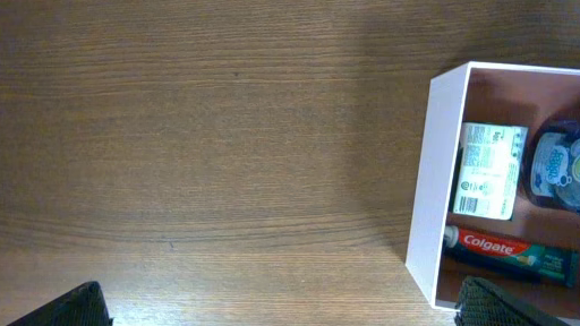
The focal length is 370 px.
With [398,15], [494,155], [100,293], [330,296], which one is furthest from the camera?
[330,296]

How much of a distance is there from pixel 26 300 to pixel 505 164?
1.760 ft

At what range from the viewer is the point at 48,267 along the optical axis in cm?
41.6

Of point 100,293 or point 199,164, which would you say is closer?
point 100,293

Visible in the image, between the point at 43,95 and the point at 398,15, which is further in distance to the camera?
the point at 43,95

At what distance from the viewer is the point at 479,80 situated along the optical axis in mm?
344

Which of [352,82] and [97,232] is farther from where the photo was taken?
[97,232]

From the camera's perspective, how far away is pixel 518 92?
0.34 meters

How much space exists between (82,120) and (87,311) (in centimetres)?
37.0

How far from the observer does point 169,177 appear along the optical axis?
394mm

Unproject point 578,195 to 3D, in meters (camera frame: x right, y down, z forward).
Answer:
(0.219, 0.025, 0.277)

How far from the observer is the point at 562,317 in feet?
0.94

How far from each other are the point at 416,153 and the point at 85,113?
0.35 m

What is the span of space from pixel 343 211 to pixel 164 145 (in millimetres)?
201

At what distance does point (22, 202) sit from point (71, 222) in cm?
6.4

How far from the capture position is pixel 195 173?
1.282ft

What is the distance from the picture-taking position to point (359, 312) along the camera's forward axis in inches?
15.17

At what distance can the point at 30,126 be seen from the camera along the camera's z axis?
1.328ft

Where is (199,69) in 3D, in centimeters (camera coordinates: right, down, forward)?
(-9.3, -9.7, 38.2)

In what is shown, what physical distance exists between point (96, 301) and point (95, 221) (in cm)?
35.9

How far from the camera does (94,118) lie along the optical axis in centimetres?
39.7

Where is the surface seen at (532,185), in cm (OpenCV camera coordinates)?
(22.6, 2.1, 34.0)

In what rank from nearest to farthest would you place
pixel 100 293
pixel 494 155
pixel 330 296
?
1. pixel 100 293
2. pixel 494 155
3. pixel 330 296
